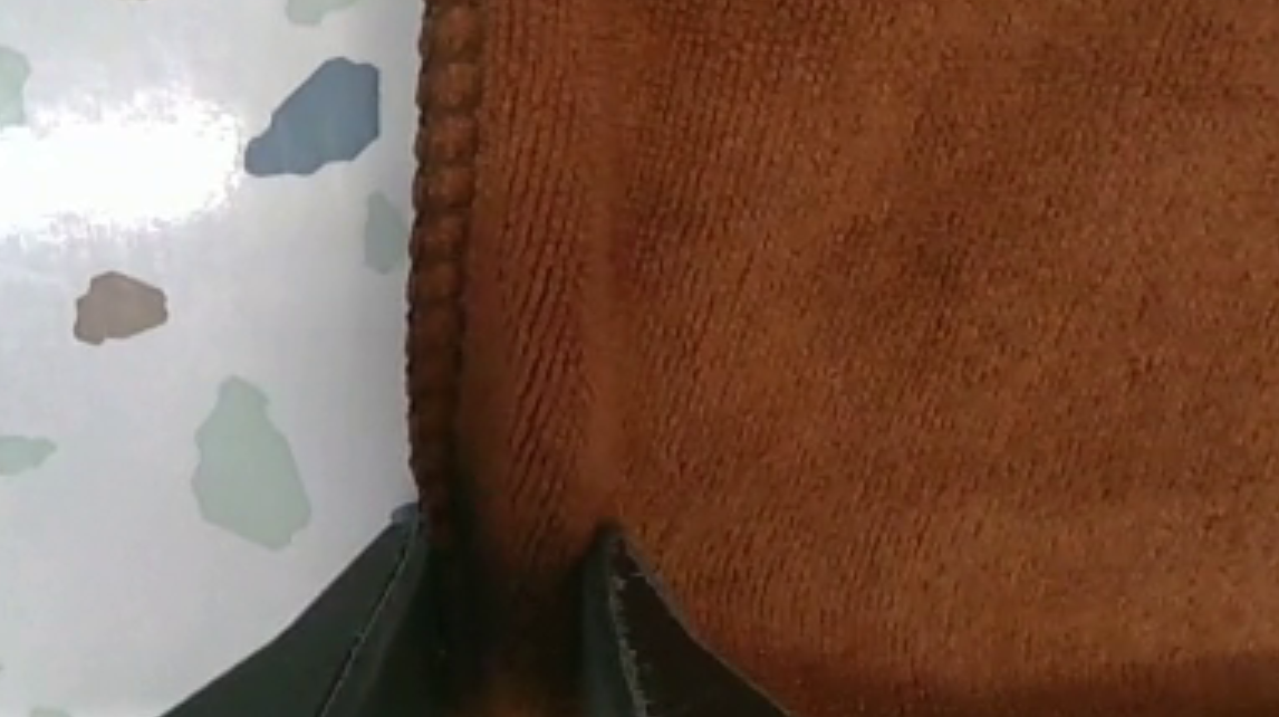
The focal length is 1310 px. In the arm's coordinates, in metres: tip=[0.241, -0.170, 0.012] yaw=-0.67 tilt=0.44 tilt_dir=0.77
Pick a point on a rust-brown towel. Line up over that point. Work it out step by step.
Rust-brown towel: at (1029, 35)
Where the gripper would land: (505, 554)
Offset right in the picture ≈ 0.052 m
Offset up in the picture ≈ 0.059 m
Picture right, in the arm's axes = (cos(yaw), sin(yaw)) = (cos(-0.67), sin(-0.67)) = (0.784, -0.621)
Picture up, in the arm's axes = (-sin(yaw), cos(yaw)) = (0.621, 0.784)
Move = offset right × picture right + offset up × picture up = 0.052 × (0.784, -0.621) + 0.059 × (0.621, 0.784) = (0.077, 0.014) m
Target = tip + move = (0.241, -0.170) + (0.077, 0.014) = (0.318, -0.156) m
Distance to move = √(0.077² + 0.014²) = 0.078 m
Already lined up (within 0.02 m)? 0.078 ≥ 0.02, so no
